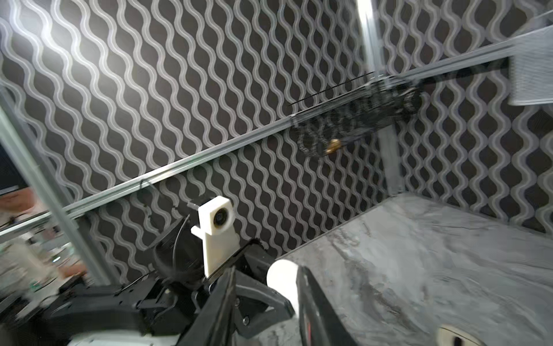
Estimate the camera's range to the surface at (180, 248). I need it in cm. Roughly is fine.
26 centimeters

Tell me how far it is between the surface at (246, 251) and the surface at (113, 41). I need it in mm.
579 millimeters

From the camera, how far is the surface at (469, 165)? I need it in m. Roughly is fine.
0.55 meters

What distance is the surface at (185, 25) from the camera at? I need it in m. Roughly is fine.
0.51 meters

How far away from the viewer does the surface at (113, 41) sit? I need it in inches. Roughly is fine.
19 inches

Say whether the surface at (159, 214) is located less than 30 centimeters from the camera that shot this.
no

